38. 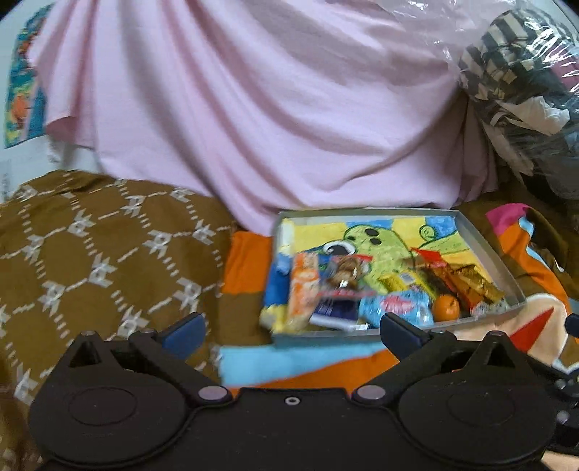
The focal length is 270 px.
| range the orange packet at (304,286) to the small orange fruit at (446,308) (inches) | 7 |
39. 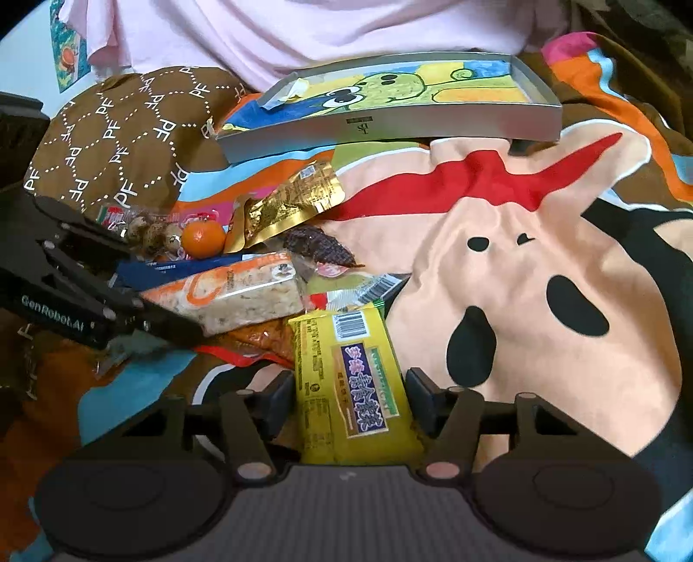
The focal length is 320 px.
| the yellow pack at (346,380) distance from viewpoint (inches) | 5 |
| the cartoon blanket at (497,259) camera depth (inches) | 7 |
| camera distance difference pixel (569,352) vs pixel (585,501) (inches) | 3 |
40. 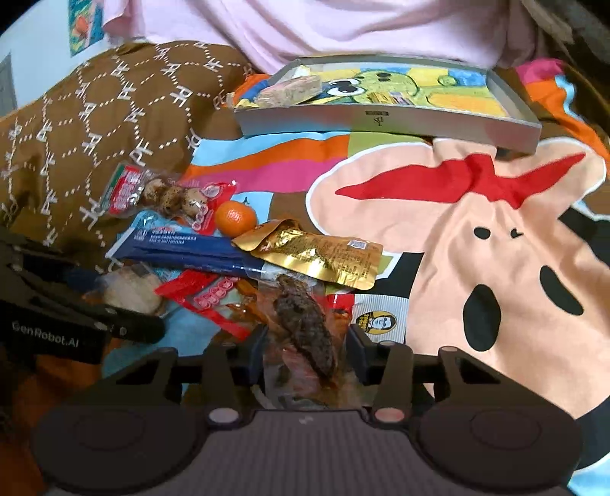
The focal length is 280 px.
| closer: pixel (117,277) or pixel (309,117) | pixel (117,277) |
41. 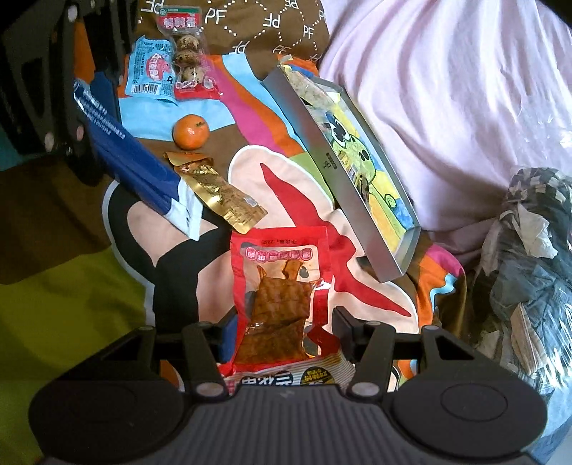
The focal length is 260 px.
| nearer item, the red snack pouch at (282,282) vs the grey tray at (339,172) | red snack pouch |
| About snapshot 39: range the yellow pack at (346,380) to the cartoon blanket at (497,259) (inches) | 5 |
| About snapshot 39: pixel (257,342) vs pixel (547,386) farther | pixel (257,342) |
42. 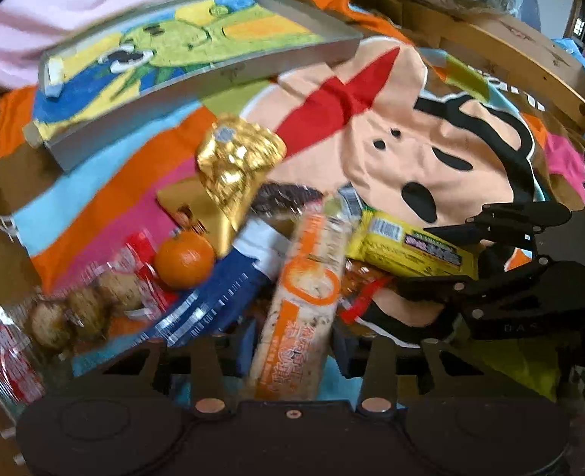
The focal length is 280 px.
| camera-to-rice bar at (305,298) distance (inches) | 5 |
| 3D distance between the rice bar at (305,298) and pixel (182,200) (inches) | 4 |
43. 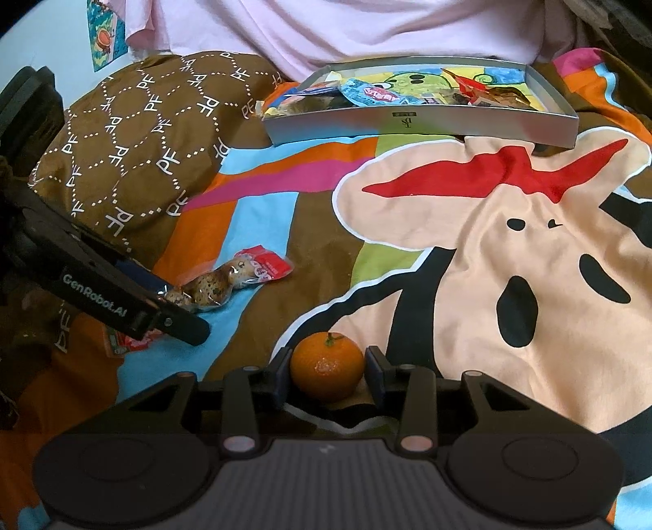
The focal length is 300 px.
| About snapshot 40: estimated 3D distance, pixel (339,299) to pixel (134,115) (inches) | 13 |
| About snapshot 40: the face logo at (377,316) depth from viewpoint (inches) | 7 |
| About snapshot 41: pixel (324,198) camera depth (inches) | 13 |
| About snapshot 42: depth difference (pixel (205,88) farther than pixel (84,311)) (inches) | 3 |
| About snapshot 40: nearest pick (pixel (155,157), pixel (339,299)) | pixel (339,299) |
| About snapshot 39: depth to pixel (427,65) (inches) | 15 |
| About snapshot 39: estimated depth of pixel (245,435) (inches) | 3 |
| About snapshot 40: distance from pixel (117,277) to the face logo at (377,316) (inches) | 7 |
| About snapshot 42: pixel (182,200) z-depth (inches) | 7 |
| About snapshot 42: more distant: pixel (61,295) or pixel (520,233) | pixel (520,233) |
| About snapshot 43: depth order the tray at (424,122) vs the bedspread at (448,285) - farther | tray |
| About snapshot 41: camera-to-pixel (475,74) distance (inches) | 15 |
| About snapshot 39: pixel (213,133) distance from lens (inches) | 15 |
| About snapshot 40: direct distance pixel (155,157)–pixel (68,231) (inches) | 5 |
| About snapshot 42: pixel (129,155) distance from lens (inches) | 8 |
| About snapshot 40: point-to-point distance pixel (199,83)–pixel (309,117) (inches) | 7 |
